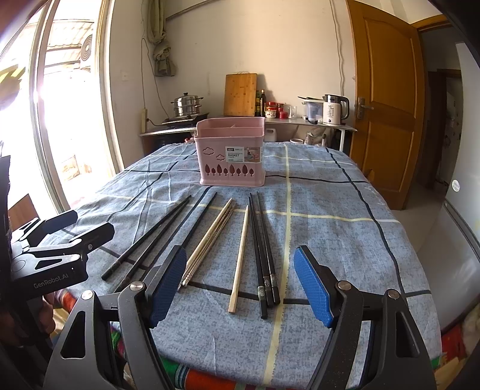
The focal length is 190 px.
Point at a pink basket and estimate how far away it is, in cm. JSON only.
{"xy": [229, 144], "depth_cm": 36.0}
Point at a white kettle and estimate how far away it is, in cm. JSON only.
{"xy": [332, 106], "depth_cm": 106.5}
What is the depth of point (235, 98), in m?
1.56
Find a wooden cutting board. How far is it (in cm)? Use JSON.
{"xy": [240, 87], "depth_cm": 150.1}
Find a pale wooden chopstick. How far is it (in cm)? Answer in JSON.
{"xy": [232, 306], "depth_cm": 16.7}
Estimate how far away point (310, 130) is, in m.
1.48
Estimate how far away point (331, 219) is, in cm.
27.6
